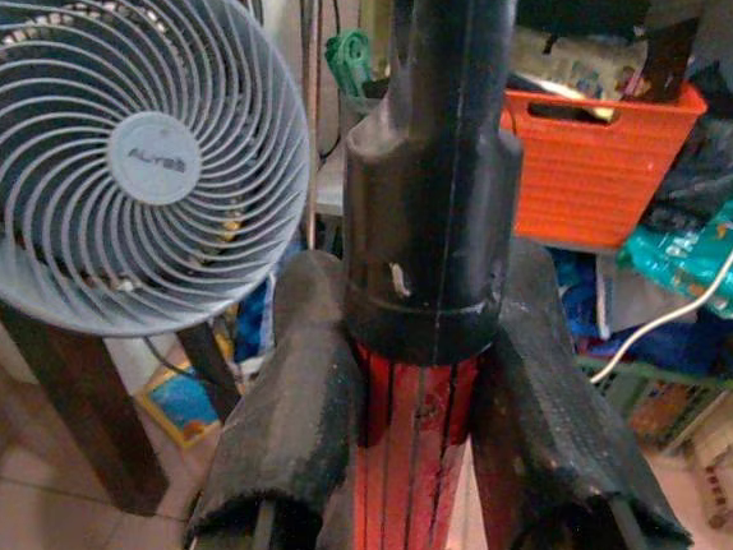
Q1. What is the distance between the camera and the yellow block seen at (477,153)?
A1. I don't see the yellow block anywhere in the frame.

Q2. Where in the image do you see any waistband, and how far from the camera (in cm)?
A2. I don't see any waistband in this image.

Q3. So how far away from us is the spot at (645,8) in this picture?
A3. 80.1 cm

Q4. Please tell me the depth of the spot at (451,485) as seen from the camera.
A4. 9.8 cm

